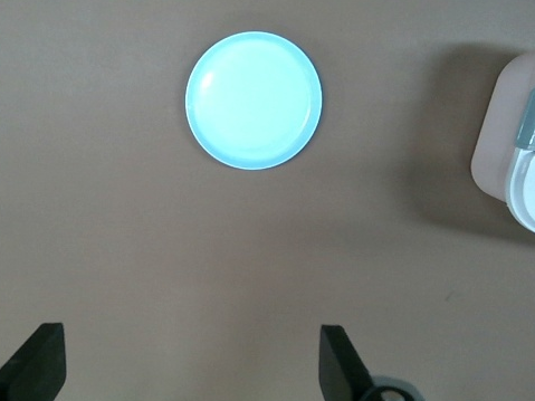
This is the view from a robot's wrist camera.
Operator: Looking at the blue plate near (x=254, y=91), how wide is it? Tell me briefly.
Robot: 18.6 cm wide.
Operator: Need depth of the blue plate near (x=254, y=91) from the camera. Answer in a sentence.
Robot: It's about 60.1 cm away.
